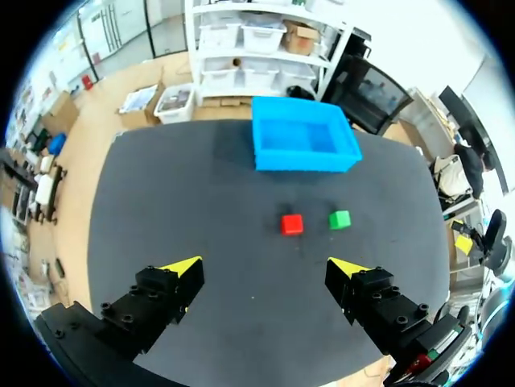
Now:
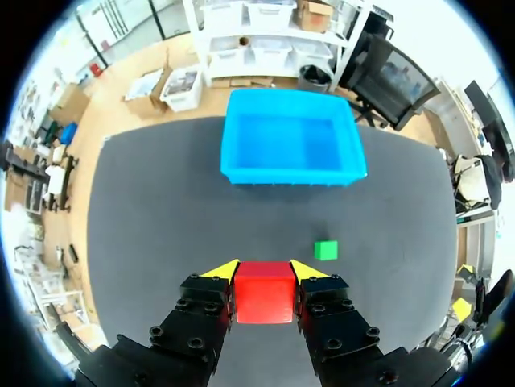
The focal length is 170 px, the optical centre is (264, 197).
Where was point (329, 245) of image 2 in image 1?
[343, 214]
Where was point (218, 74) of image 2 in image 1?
[209, 94]
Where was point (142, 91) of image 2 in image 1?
[137, 105]
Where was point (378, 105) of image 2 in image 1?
[358, 118]
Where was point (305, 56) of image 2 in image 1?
[291, 77]
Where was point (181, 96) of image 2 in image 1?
[174, 112]
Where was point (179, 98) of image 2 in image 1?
[172, 114]
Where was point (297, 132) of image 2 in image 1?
[302, 133]
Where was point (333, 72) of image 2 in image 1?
[315, 91]
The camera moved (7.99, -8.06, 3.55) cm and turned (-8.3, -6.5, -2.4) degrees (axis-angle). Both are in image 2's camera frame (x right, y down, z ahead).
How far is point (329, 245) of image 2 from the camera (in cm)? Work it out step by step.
Same point in image 1: (343, 214)
Lens distortion: too large to triangulate
Depth ≈ 25.4 cm
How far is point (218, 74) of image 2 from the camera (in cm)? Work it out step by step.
Same point in image 1: (209, 94)
Lens distortion: too large to triangulate
Depth ≈ 111.2 cm
